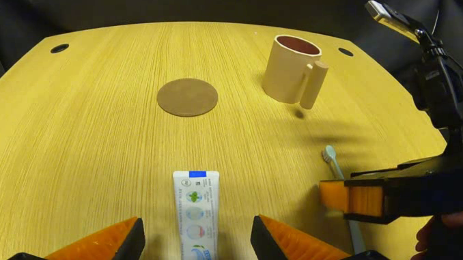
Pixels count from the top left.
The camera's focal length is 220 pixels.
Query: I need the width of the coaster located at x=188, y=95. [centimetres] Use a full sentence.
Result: In reality, the coaster located at x=188, y=95 is 9.5 centimeters wide.
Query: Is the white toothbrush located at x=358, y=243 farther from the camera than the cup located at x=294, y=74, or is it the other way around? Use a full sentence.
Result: Between the cup located at x=294, y=74 and the white toothbrush located at x=358, y=243, the one that lies farther from the camera is the cup.
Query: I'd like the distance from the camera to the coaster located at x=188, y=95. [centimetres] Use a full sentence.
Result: The estimated depth of the coaster located at x=188, y=95 from the camera is 34.1 centimeters.
